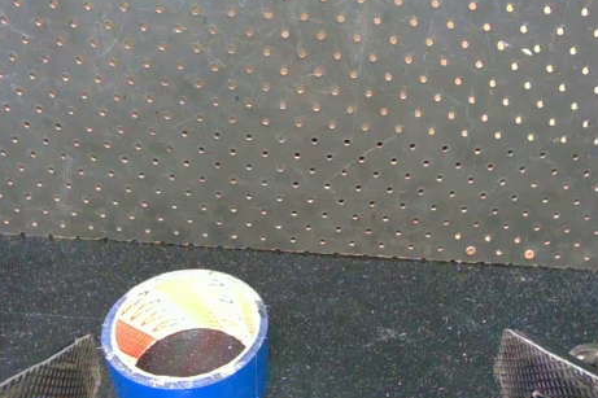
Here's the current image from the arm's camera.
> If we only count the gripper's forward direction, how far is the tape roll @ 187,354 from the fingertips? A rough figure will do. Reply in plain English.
Projected onto the approach axis, the distance from the fingertips to the tape roll @ 187,354 comes to 13 cm.
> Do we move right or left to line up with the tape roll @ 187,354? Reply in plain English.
Measured against the claw, the tape roll @ 187,354 lies left.
